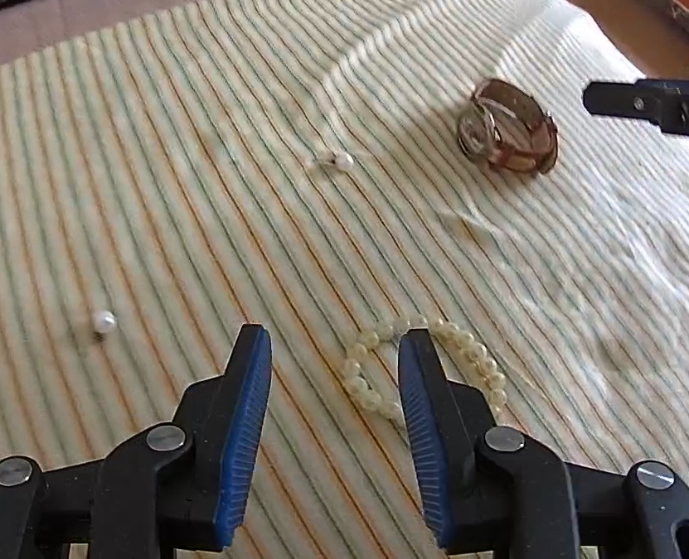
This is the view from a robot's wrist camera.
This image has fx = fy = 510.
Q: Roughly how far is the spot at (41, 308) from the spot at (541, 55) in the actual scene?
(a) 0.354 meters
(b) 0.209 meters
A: (a)
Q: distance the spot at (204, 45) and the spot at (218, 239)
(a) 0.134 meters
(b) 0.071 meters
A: (a)
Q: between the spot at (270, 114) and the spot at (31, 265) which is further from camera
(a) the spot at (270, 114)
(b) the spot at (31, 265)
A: (a)
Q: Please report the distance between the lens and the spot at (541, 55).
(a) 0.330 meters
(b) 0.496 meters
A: (a)
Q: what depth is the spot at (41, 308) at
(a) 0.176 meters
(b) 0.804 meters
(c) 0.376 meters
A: (a)
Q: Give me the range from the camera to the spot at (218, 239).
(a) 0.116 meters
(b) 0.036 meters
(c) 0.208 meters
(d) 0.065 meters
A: (c)
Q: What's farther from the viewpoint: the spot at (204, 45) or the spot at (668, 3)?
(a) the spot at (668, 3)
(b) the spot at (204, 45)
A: (a)
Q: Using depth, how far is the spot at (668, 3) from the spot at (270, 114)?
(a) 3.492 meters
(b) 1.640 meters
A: (b)
